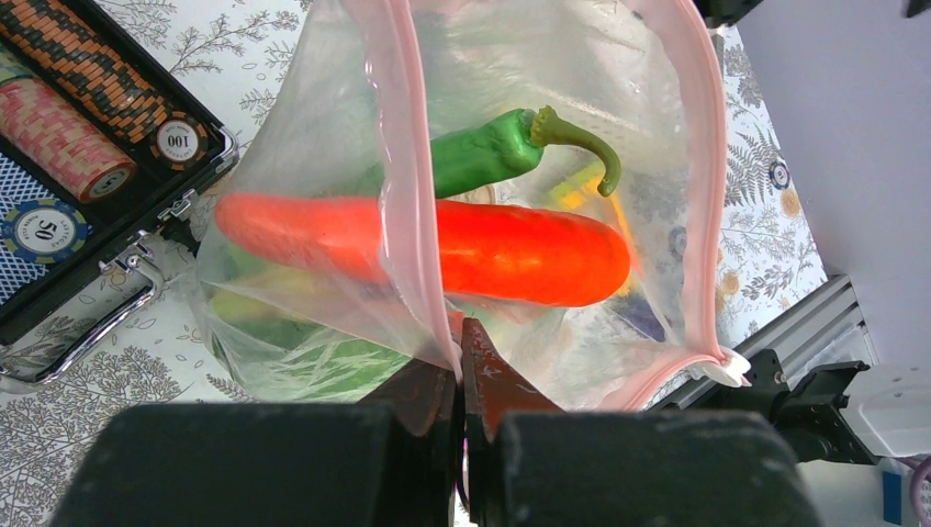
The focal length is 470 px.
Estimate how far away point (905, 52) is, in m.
0.533
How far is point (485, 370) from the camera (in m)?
0.099
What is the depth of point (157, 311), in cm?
32.6
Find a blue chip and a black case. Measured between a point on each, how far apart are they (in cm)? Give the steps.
Blue chip: at (46, 230), depth ≈ 28.2 cm
Black case: at (146, 208), depth ≈ 30.0 cm
Offset across the image ≈ 5.1 cm
Depth offset = 30.0 - 28.2 = 1.8 cm
Straight-line distance = √(offset across the image² + depth offset²) = √(5.1² + 1.8²) = 5.4 cm
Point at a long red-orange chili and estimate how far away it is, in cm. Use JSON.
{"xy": [545, 257], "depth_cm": 15.0}
